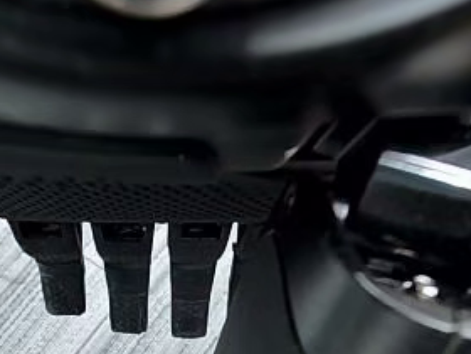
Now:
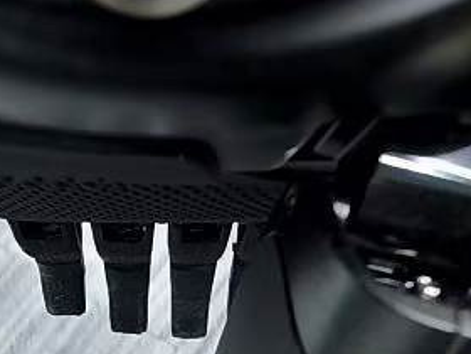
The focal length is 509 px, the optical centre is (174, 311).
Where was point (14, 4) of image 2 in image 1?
on the gripper
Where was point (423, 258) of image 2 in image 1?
on the gripper
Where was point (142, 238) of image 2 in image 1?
on the gripper
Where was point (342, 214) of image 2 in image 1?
on the gripper
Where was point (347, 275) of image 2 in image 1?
on the gripper
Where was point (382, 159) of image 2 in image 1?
on the gripper
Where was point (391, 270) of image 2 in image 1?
on the gripper
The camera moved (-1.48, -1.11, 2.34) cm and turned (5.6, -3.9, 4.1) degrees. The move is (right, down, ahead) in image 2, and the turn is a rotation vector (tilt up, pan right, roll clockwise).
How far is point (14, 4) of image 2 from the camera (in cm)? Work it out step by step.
Same point in image 1: it moves with the camera, so can't triangulate
Depth by eye ≈ 4.6 cm
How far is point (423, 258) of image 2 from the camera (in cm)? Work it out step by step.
Same point in image 1: it moves with the camera, so can't triangulate
Depth by eye ≈ 6.2 cm
